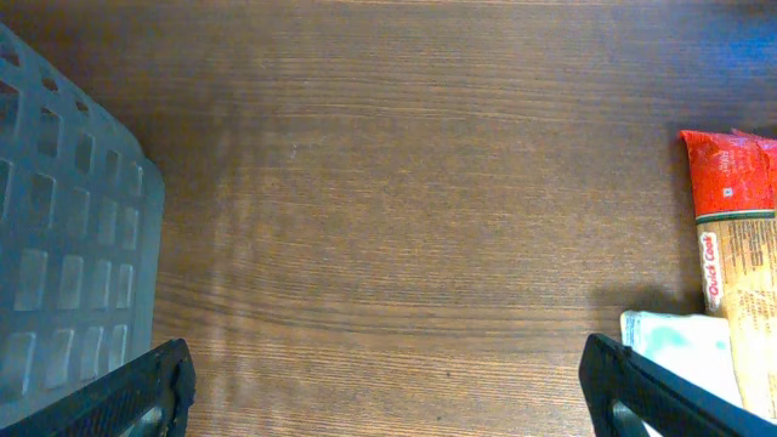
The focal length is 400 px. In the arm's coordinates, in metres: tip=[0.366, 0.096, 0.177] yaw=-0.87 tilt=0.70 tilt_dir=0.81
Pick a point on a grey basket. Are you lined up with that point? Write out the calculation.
Grey basket: at (81, 186)
Going straight down, the gripper lands at: (412, 330)
Gap right in the image: about -0.180 m
Gap up in the image: about 0.077 m
Image right, in the arm's axes = (cos(yaw), sin(yaw)) = (cos(-0.87), sin(-0.87)) = (0.645, -0.764)
Image up, in the arm's axes = (-sin(yaw), cos(yaw)) = (0.764, 0.645)
Move = gap right * image right + gap up * image up = -0.180 * (0.645, -0.764) + 0.077 * (0.764, 0.645) = (-0.057, 0.187) m
Target = tip + move = (0.366, 0.096) + (-0.057, 0.187) = (0.309, 0.283) m
Length of the move = sqrt((-0.057)^2 + 0.187^2) = 0.195 m
Lined up (within 0.02 m)? 0.195 >= 0.02, so no
